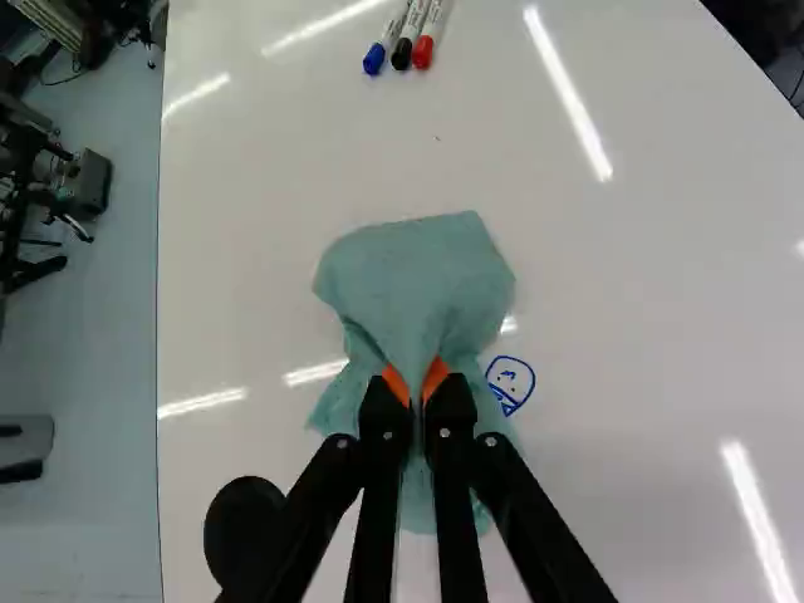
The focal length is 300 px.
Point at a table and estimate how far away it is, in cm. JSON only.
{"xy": [628, 289], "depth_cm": 21.3}
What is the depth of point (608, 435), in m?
0.196
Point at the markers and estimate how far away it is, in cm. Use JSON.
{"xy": [405, 39], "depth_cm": 30.5}
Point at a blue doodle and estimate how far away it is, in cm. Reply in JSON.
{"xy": [511, 385], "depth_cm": 21.9}
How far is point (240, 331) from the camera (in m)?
0.292
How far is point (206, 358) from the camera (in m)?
0.295
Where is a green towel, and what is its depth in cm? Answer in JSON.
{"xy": [415, 269], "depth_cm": 20.8}
